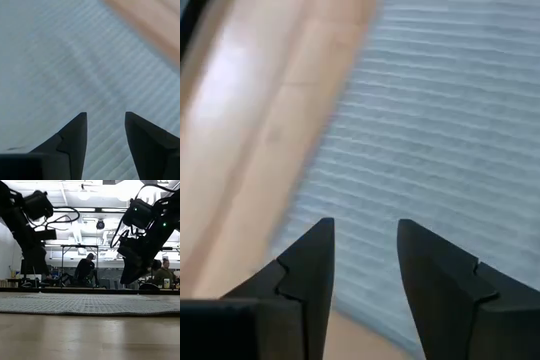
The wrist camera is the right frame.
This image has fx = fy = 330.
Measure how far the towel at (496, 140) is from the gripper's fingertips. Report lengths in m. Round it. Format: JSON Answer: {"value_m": 0.10}
